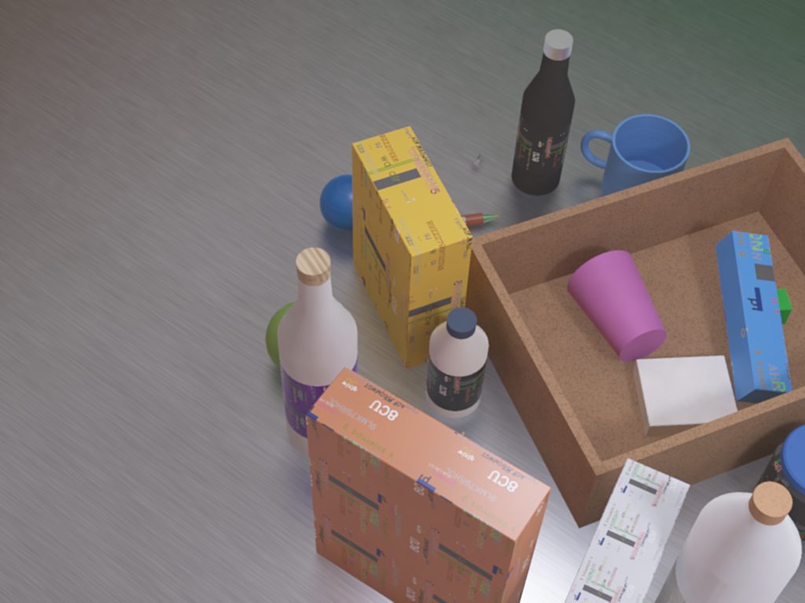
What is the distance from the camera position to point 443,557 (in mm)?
1105

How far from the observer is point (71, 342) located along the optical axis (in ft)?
4.68

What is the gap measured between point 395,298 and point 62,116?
1.786ft

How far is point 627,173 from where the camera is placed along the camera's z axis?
1493mm

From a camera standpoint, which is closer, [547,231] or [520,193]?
[547,231]

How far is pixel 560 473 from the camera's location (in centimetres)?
131.4

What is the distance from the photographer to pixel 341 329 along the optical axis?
1.19 meters

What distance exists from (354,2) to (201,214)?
16.06 inches

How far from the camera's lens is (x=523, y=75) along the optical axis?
1.67 meters

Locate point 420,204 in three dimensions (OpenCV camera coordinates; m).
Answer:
(0.018, -0.097, 1.278)

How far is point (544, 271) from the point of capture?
1463 mm

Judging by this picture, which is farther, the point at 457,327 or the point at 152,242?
the point at 152,242

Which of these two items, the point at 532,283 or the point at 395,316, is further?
the point at 532,283

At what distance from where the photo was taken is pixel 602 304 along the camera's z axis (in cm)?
139.2

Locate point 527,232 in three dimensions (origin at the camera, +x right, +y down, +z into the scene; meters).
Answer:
(0.135, -0.074, 1.384)

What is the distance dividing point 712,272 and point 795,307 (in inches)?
3.95

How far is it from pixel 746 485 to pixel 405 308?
15.87 inches
